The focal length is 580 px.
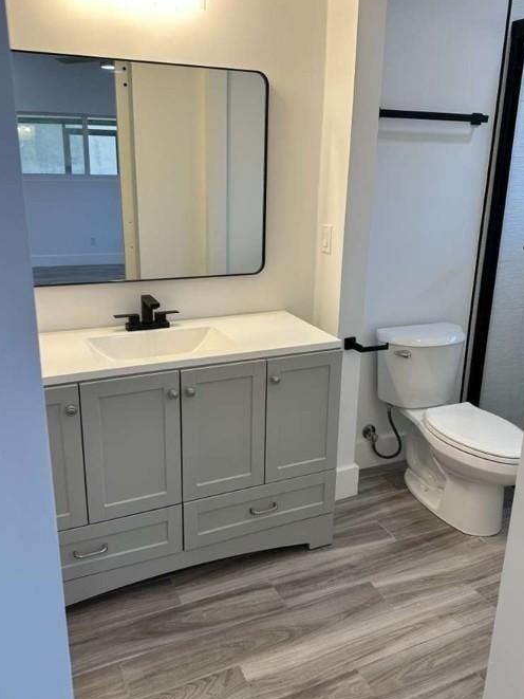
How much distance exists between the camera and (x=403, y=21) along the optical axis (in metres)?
2.40

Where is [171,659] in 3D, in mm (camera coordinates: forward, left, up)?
(1848, 285, -976)

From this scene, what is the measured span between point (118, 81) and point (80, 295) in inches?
31.0

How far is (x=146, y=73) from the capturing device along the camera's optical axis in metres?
2.05

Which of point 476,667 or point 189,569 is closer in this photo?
point 476,667

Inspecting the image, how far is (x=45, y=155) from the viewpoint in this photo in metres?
1.98

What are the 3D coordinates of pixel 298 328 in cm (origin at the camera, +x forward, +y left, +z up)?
(231, -15, 9)

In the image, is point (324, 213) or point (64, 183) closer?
point (64, 183)

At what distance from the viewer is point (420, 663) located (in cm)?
185

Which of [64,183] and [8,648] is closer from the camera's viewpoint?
[8,648]

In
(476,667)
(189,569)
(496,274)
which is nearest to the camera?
(476,667)

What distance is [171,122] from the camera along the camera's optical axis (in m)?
2.15

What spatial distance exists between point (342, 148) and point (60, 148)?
1.08 metres

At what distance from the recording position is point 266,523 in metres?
2.23

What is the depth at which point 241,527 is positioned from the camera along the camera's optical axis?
2.19m

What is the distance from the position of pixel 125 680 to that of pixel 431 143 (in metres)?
2.44

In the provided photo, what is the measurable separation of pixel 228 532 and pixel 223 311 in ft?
2.94

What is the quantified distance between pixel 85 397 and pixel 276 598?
1009 mm

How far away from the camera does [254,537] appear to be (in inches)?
88.0

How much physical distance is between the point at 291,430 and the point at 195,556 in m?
0.58

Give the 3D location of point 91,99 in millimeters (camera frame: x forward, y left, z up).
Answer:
(1995, 599, 876)

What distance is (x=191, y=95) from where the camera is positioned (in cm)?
215

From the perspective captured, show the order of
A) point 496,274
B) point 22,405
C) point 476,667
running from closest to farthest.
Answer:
point 22,405 < point 476,667 < point 496,274
